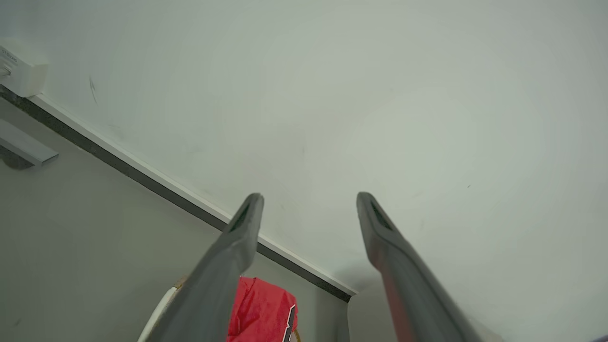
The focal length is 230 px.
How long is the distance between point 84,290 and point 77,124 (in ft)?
1.325

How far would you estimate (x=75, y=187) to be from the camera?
525 mm

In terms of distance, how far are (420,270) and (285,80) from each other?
0.509m

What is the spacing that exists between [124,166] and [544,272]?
56.52 inches

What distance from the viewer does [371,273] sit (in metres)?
0.837

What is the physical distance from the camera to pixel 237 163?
61.4 centimetres

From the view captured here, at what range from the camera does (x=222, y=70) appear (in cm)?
49.8

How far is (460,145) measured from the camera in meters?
0.570

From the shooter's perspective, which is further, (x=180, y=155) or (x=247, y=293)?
(x=180, y=155)

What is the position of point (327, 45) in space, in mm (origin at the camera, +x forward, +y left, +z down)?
(469, -49, -278)

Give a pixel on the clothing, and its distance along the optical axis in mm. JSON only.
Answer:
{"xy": [263, 310], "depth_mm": 448}

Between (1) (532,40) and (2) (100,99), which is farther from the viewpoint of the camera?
(2) (100,99)

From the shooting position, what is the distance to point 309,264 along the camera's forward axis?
2.649ft

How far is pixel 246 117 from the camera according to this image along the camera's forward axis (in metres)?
0.549

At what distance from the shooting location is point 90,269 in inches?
17.63

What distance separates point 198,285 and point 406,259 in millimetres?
60

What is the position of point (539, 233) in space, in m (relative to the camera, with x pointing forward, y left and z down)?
(0.706, -0.761, 0.167)

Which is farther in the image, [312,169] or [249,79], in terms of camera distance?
[312,169]
